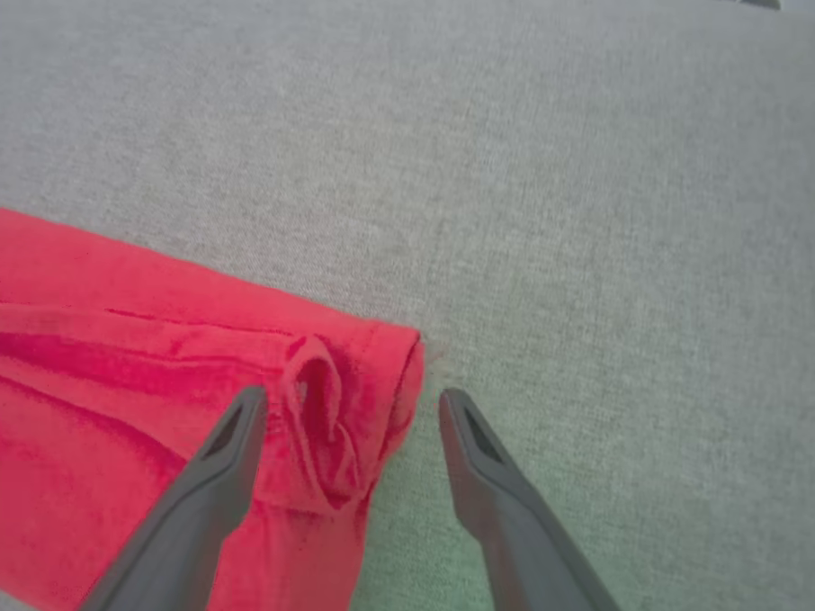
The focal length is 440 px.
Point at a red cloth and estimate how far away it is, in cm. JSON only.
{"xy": [325, 423], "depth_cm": 13.5}
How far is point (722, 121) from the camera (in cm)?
18.8
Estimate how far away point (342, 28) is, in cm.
21.9
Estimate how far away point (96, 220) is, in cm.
17.7
